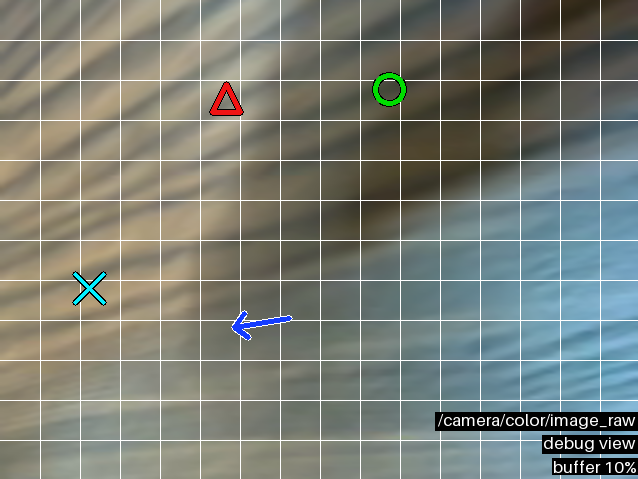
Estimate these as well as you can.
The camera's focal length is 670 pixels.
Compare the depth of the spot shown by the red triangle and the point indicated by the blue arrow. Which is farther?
I think the point indicated by the blue arrow.
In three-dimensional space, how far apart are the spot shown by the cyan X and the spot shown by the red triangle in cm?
5.6 cm or so.
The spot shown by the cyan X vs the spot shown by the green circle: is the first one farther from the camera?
yes
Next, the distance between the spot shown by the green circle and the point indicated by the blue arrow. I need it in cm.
~5.6 cm
